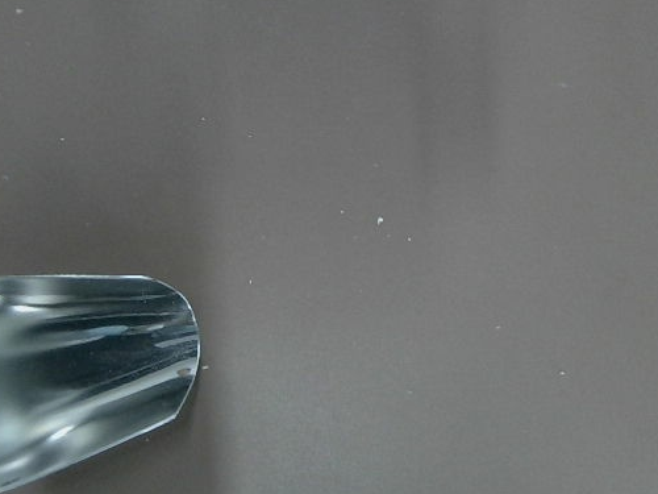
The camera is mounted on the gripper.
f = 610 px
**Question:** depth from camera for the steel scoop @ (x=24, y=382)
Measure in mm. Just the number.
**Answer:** 286

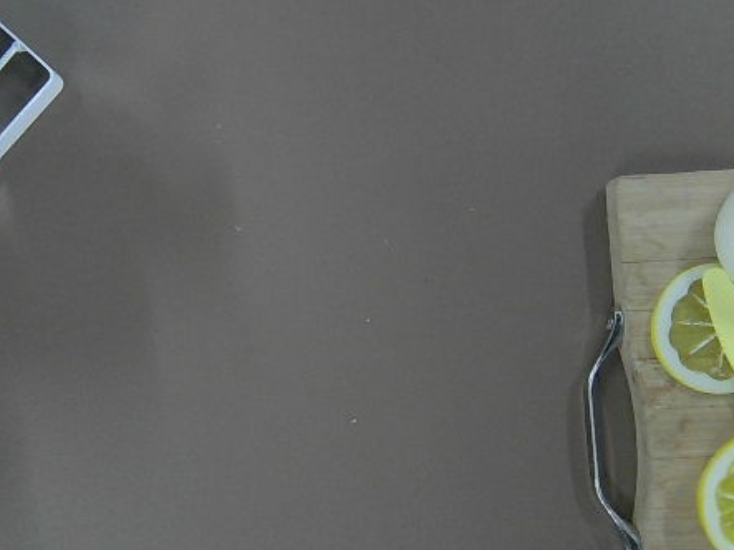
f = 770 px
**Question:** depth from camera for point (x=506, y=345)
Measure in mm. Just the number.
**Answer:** 372

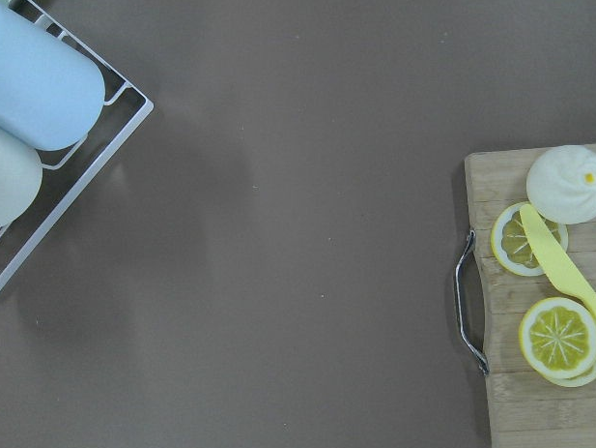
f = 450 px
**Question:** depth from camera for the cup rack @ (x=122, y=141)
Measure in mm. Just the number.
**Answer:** 395

